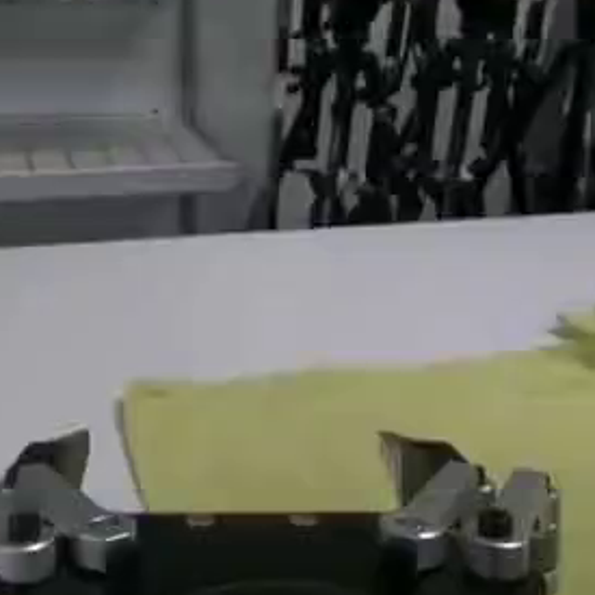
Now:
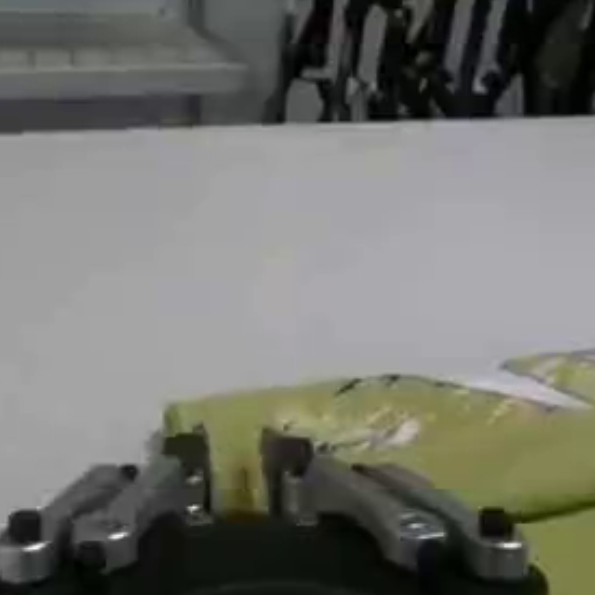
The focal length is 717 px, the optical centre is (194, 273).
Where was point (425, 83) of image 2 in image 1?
[413, 173]
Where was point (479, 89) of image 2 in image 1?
[466, 177]
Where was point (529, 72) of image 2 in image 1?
[514, 157]
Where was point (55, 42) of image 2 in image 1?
[52, 142]
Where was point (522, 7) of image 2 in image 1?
[503, 97]
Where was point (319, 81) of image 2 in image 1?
[310, 172]
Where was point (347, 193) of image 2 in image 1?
[336, 304]
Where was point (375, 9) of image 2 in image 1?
[360, 105]
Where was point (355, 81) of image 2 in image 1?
[345, 172]
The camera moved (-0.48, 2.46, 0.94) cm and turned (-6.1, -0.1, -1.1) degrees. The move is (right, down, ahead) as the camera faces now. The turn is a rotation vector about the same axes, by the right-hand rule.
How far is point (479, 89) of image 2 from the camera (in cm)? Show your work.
Same point in image 1: (466, 177)
Lens distortion: small
Without the rotation = (466, 177) rotated by (6.1, 0.1, 1.1) degrees = (475, 103)
Disparity in y = 103 - 89 = 14 px
Pixels from centre = 103 - 273 = -170 px
Depth = (focal length * move down - pixels from centre * move ahead) / disparity = (717 * 2.46 - (-170) * 0.94) / 14 = (1763.82 - (-159.8)) / 14 = 1923.62 / 14 = 137.4 cm
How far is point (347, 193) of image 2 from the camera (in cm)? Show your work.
Same point in image 1: (336, 304)
Lens distortion: small
Without the rotation = (336, 304) rotated by (6.1, 0.1, 1.1) degrees = (338, 230)
Disparity in y = 230 - 193 = 37 px
Pixels from centre = 230 - 273 = -43 px
Depth = (focal length * move down - pixels from centre * move ahead) / disparity = (717 * 2.46 - (-43) * 0.94) / 37 = (1763.82 - (-40.42)) / 37 = 1804.24 / 37 = 48.8 cm
